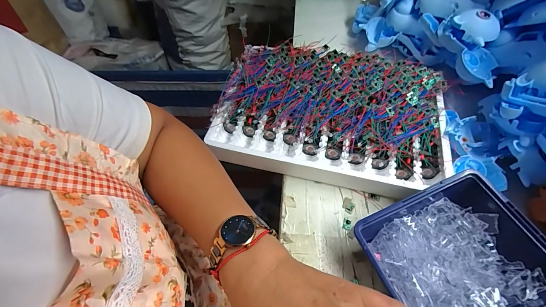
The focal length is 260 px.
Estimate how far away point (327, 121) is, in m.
0.39
